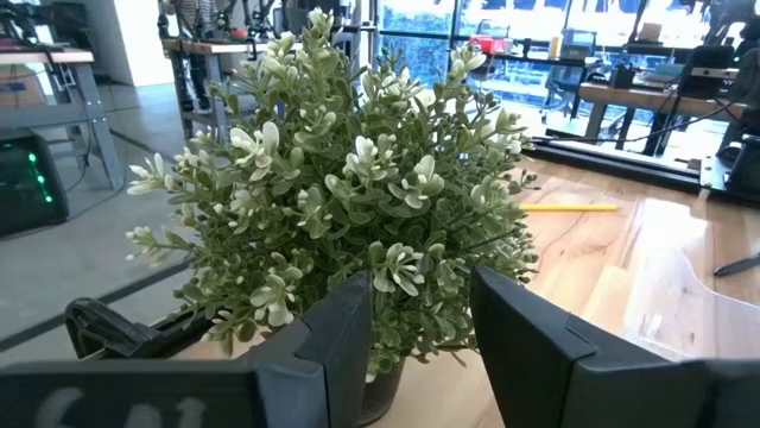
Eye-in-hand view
Does the plant appear on the right-hand side relative to the gripper?
A: Yes
B: No
B
Find: distance between gripper tips and the pot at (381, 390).
A: 52cm
B: 35cm
C: 15cm
D: 23cm
C
Report the distance the plant lies ahead of the fingertips along the gripper's heading.
A: 2cm
B: 4cm
C: 9cm
B
Vertical misalignment, gripper frame, to the plant: how much and which way?
2cm up
